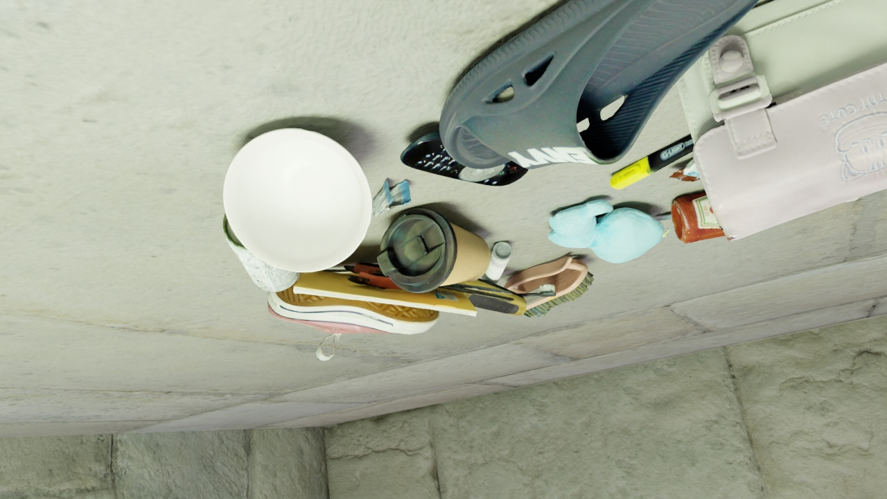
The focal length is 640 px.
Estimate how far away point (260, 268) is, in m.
0.636
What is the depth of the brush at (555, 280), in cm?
98.5
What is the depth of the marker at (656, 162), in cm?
64.1
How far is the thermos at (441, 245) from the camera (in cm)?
73.1
